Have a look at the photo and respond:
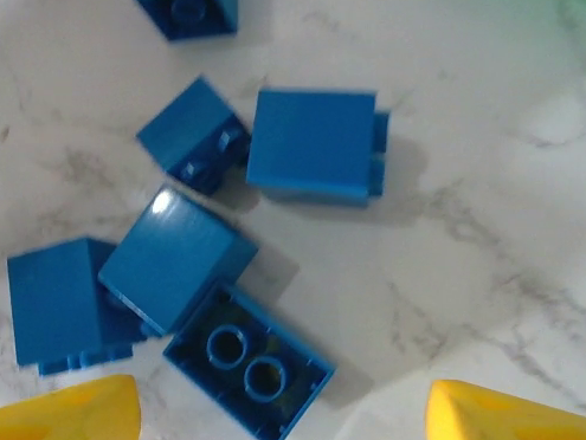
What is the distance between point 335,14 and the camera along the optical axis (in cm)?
18.8

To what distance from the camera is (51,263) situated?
0.155 meters

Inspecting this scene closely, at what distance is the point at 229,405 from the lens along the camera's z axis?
0.474 ft

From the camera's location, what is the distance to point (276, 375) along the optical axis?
0.151 meters

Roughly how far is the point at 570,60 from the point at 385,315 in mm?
113

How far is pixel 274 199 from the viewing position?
0.568 ft

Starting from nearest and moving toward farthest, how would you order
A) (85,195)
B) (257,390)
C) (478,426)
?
1. (478,426)
2. (257,390)
3. (85,195)

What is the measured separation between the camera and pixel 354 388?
0.161 metres

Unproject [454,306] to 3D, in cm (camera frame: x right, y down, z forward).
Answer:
(5.5, 3.0, 16.0)

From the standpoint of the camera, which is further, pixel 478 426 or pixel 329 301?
pixel 329 301

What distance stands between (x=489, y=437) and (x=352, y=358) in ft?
0.318

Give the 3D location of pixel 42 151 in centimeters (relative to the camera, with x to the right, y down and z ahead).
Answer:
(-11.0, -3.0, 20.0)

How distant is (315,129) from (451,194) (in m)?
0.057

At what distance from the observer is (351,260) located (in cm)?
16.9

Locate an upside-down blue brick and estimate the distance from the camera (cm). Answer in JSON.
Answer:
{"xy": [248, 364], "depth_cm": 15.5}

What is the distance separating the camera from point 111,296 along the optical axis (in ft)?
0.507

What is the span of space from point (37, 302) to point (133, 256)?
1.48 inches

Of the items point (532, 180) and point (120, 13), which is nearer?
point (532, 180)
